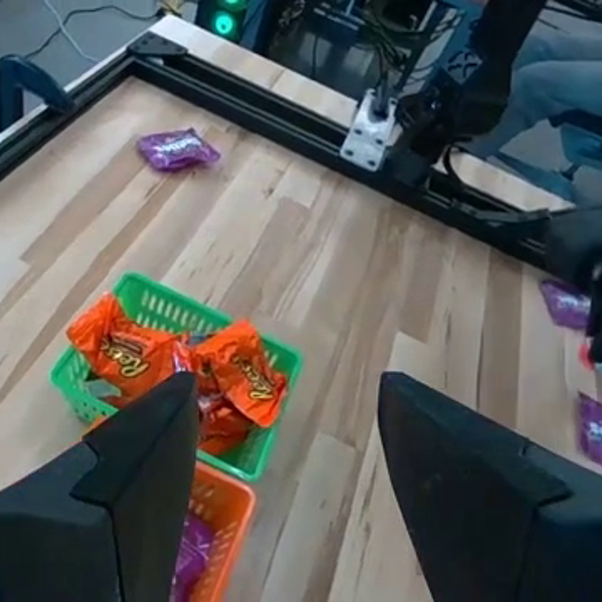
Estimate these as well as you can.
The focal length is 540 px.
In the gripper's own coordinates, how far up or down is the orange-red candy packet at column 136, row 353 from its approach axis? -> 4.1 inches down
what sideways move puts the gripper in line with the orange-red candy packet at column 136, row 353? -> 3.4 inches to the left
